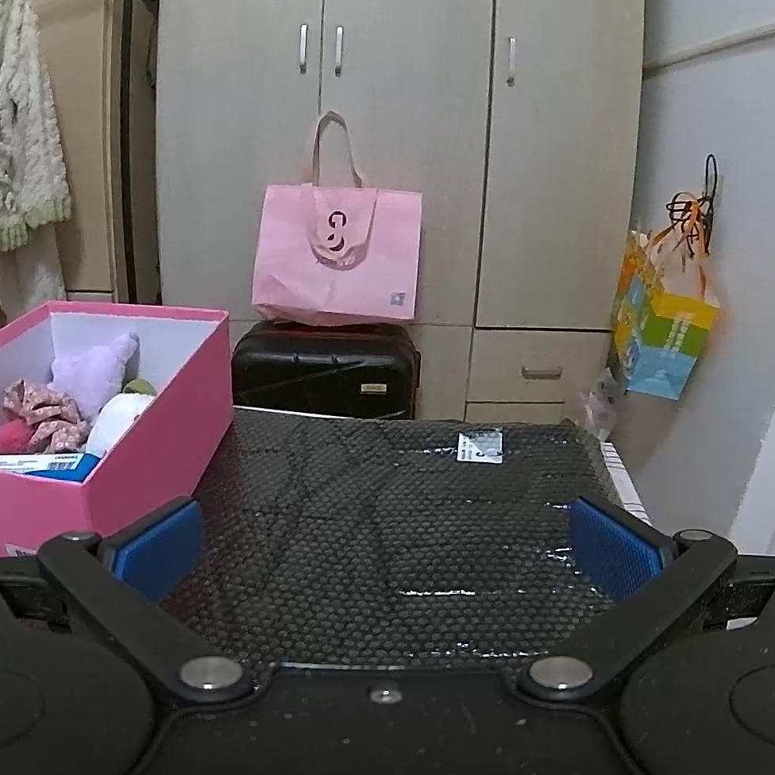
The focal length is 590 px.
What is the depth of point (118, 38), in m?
1.145
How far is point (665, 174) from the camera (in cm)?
108.2
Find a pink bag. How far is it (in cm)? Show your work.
Location: (337, 253)
Opposite edges: (263, 213), (420, 226)
Span in pixels = sqrt((420 - 263)^2 + (226 - 213)^2) = 158 px
Physical span: about 30.6 cm
Distance from the camera = focal length * physical span / span in pixels = 590 * 30.6 / 158 = 114.3 cm
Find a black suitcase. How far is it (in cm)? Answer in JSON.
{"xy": [342, 372], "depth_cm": 108.8}
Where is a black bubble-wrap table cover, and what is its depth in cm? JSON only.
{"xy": [351, 544], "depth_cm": 41.1}
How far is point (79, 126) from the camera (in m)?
1.181
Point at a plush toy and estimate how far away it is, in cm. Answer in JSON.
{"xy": [90, 375], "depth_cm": 50.8}
